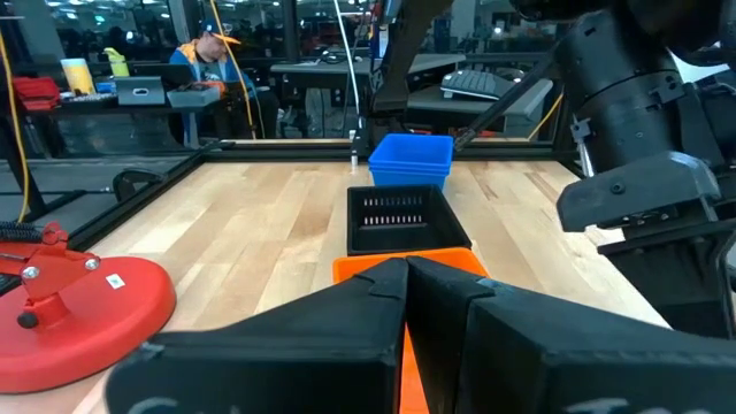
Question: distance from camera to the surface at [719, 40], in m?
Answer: 0.182 m

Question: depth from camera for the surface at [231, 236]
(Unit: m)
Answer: 0.512 m

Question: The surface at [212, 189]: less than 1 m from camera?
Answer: yes

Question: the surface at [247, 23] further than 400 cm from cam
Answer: no

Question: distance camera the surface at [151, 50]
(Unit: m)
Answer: 3.137 m

